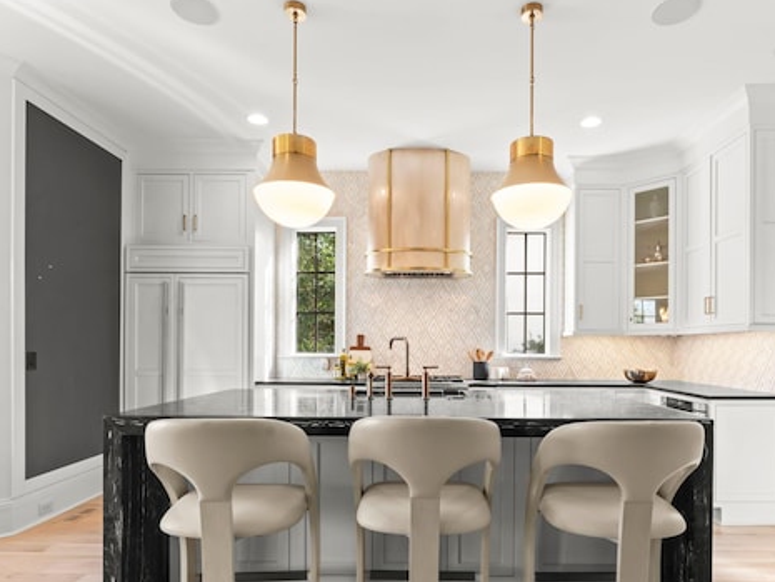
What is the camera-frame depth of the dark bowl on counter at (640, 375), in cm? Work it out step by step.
Edges: (624, 375), (656, 375)
Real span parallel to the image plane ≈ 27.5 cm
Span in pixels = 656 - 624 = 32 px
Focal length ≈ 580 px
Distance = focal length · real span / span in pixels = 580 · 27.5 / 32 = 498.4 cm
